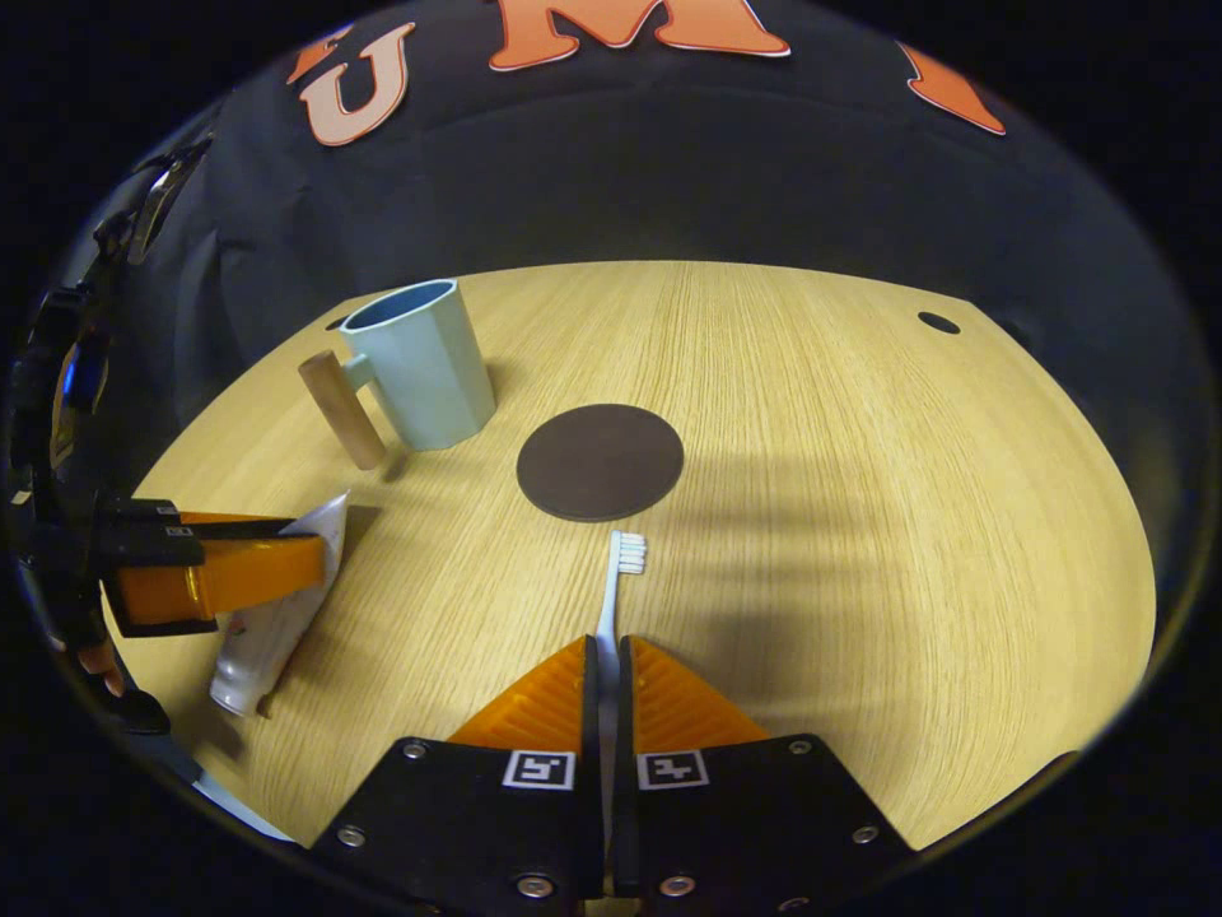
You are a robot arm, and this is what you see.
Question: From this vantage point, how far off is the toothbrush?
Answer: ~16.7 centimeters

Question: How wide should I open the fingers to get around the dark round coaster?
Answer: ~8.6 centimeters

